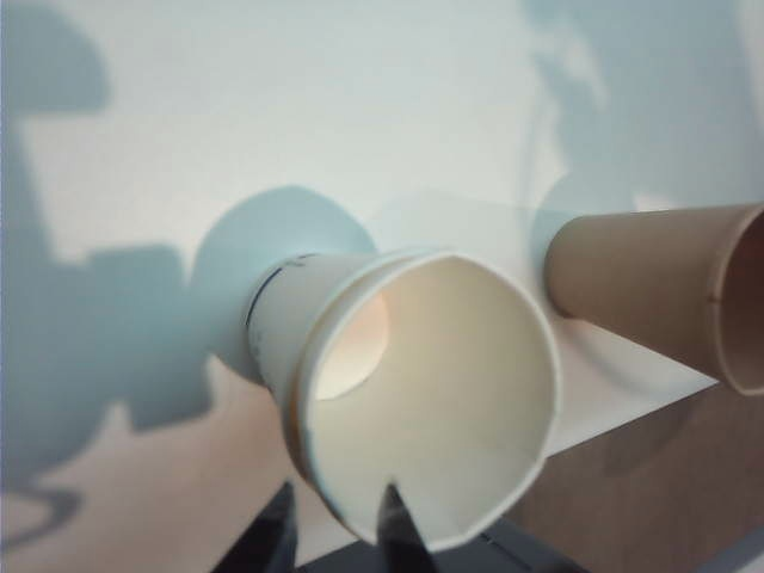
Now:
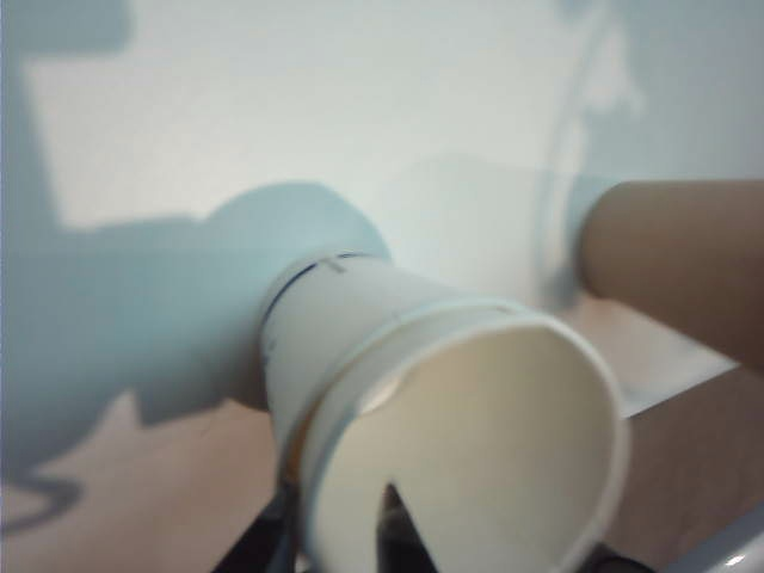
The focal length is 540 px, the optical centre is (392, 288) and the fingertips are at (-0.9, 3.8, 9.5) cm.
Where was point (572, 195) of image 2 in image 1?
[534, 228]
